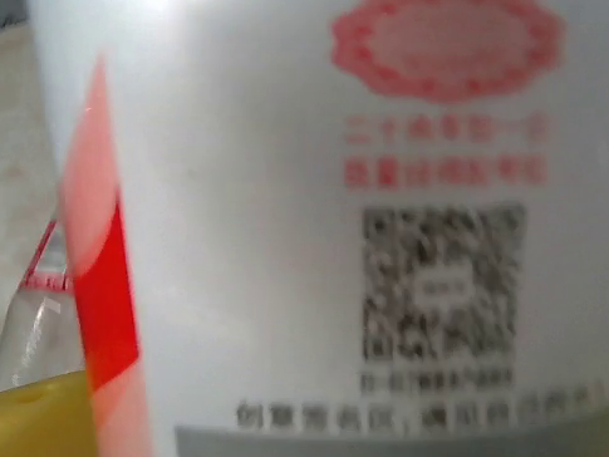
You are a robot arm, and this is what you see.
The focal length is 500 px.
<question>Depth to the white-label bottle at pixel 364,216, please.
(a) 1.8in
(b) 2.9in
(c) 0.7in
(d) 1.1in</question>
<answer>(a)</answer>
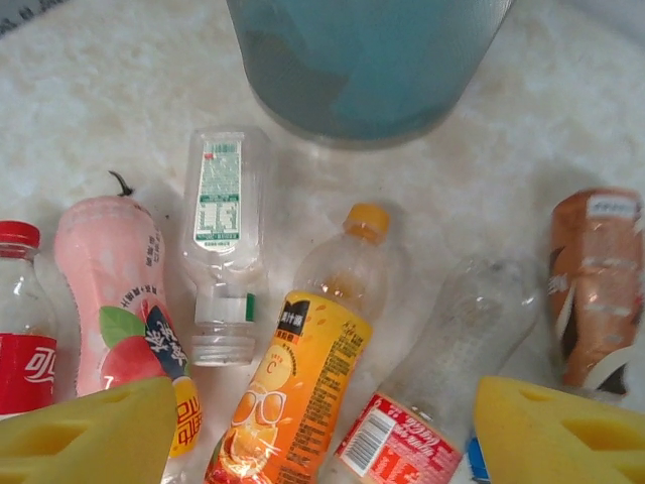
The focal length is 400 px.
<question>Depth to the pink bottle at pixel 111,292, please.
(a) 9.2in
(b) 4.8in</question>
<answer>(a)</answer>
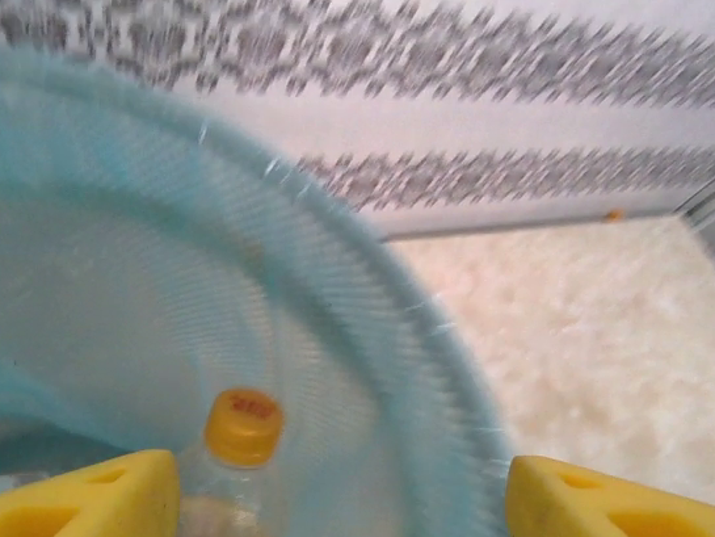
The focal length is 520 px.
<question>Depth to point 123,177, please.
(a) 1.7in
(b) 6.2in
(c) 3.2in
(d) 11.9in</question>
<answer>(b)</answer>
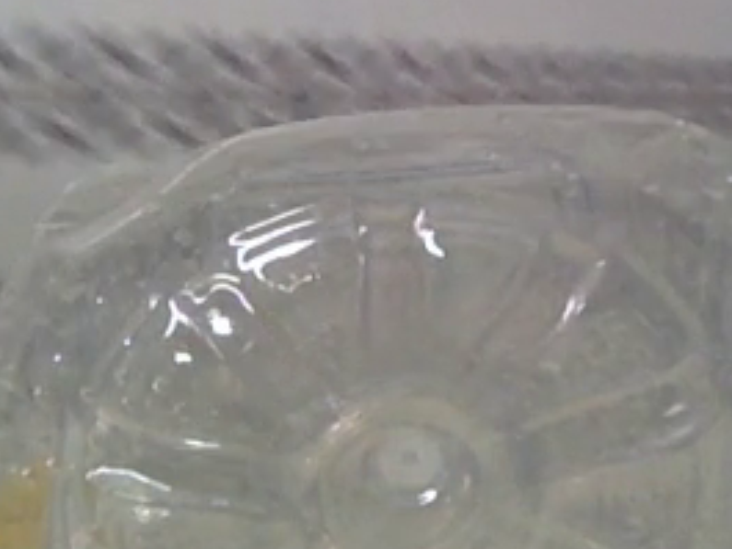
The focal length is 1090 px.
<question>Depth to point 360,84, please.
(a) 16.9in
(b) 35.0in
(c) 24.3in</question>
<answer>(c)</answer>
